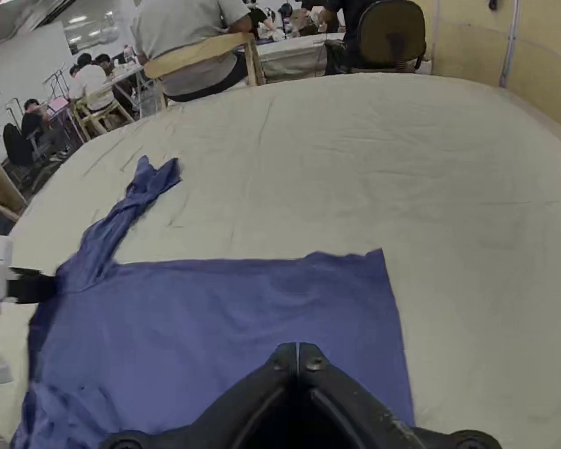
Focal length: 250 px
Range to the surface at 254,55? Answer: 1.104m.
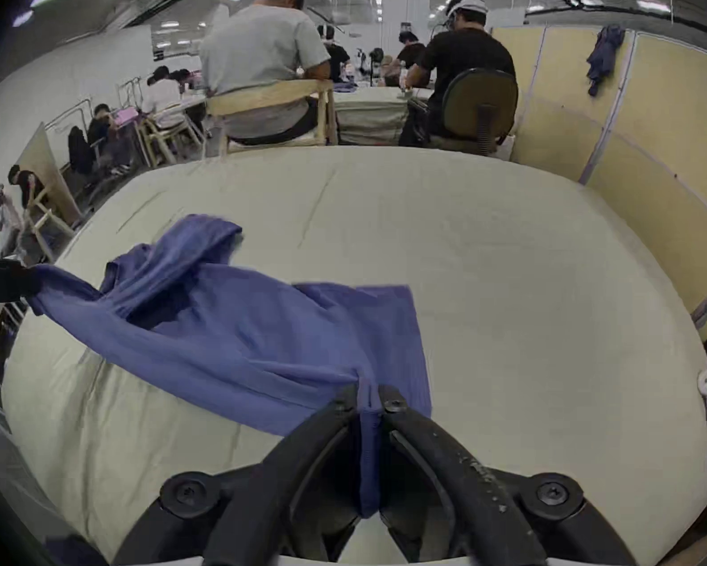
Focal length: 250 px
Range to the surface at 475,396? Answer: 0.243m.
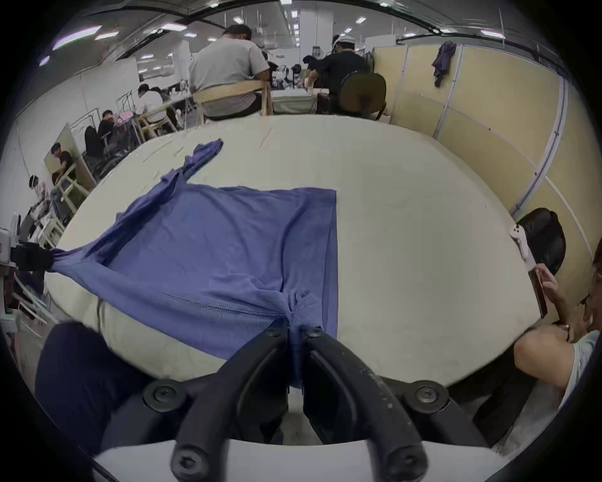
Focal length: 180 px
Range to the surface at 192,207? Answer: 0.331m.
